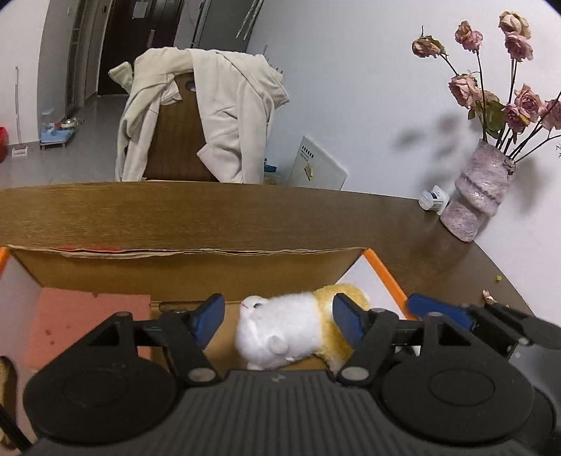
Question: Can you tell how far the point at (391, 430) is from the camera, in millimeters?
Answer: Estimated at 38 millimeters.

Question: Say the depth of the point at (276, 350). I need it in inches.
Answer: Approximately 6.7 inches.

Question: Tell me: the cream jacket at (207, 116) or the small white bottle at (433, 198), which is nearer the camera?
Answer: The small white bottle is closest.

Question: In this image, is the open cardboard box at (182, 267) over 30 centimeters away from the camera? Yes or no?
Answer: no

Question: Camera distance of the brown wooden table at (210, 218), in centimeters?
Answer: 32.7 centimeters.

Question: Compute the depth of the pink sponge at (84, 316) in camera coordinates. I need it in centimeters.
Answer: Around 14.3 centimeters.

